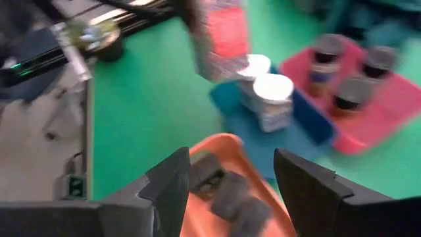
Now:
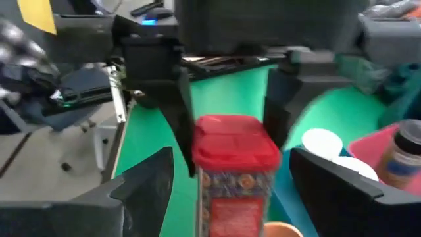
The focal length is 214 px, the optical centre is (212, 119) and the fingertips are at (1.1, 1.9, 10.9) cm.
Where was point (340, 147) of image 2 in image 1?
[266, 66]
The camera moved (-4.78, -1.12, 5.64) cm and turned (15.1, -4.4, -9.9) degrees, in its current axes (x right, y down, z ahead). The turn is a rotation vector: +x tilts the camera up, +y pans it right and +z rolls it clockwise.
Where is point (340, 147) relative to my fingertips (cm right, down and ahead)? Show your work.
Same point in image 1: (266, 66)
Lens distortion: small
Corrected for the turn = (266, 66) rotated by (-15.1, 4.4, 9.9) degrees = (286, 134)
Shift in x = 286 - 340 = -54 px
Pixels from centre = 286 - 212 = 74 px
Depth = (focal length × move right - pixels from centre × move ahead) / shift = (214 × (-4.78) - 74 × 5.64) / (-54) = (-1022.92 - 417.36) / (-54) = -1440.28 / (-54) = 26.7 cm
Right of the camera ≈ 16.1 cm
Down from the camera ≈ 3.4 cm
From the fingertips = (right, down, depth) - fingertips = (16.1, 3.4, 26.7) - (1.1, 1.9, 10.9) = (15.0, 1.5, 15.8) cm
Between the fingers? no
